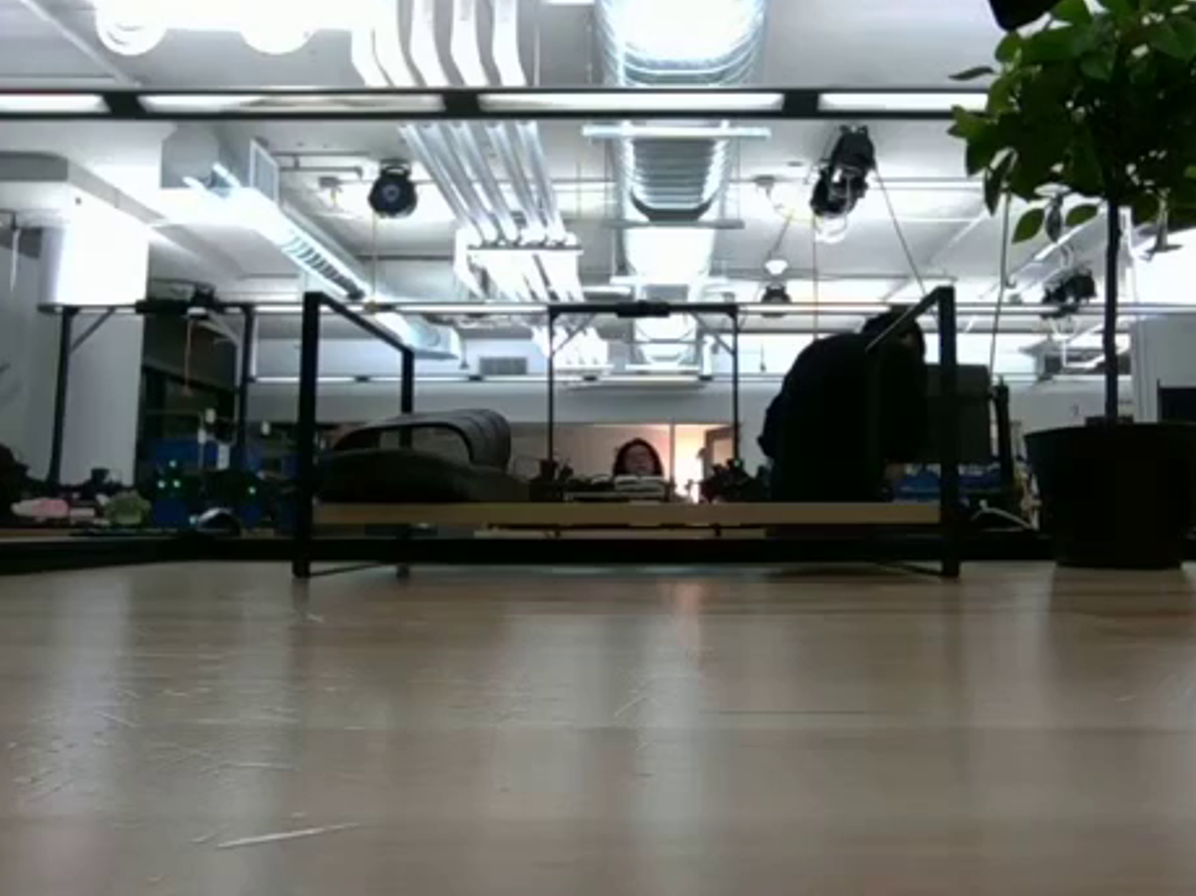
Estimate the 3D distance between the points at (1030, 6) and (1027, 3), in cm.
0.2
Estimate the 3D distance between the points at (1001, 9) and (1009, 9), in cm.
0.4
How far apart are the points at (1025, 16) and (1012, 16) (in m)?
0.007
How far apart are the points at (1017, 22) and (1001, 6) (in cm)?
1.7
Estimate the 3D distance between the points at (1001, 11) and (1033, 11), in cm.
2.3
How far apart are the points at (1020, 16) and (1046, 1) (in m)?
0.014
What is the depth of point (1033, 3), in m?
0.385
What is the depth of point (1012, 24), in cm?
40.3
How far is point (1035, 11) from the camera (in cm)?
39.4
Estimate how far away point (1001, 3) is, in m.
0.411
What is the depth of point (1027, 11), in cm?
38.7
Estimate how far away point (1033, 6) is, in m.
0.385
